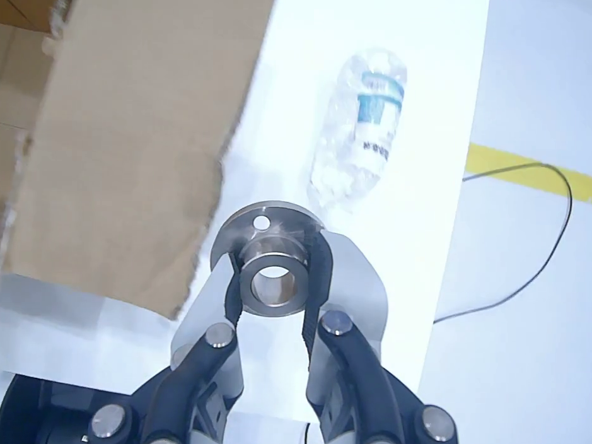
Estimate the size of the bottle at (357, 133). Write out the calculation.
Actual size ≈ 16.4 cm
Endpoints: (336, 207), (382, 49)
Size in pixels = √((382 − 336)² + (207 − 49)²) = 165 px
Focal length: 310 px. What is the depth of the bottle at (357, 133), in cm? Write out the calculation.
Distance from the camera = focal length × actual size / size in pixels = 310 × 16.4 / 165 = 30.8 cm
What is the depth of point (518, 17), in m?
1.02
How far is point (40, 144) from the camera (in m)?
0.18
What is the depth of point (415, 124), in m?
0.36
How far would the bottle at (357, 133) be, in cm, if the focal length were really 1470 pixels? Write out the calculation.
Distance from the camera = focal length × actual size / size in pixels = 1470 × 16.4 / 165 = 146.1 cm
